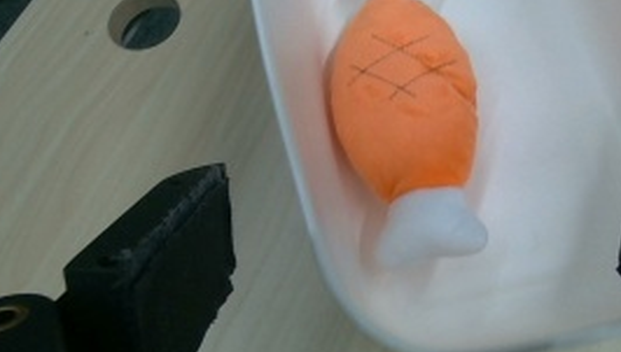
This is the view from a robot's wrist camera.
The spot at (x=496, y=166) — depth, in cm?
The camera is 27.1 cm from the spot at (x=496, y=166).
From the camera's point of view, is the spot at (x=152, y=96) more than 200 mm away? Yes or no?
Yes.
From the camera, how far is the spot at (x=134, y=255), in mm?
71 mm or so.
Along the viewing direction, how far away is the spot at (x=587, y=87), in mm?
Around 271 mm.
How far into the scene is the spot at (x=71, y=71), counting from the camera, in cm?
That's 34.8 cm.
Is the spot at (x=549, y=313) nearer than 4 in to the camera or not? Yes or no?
No.
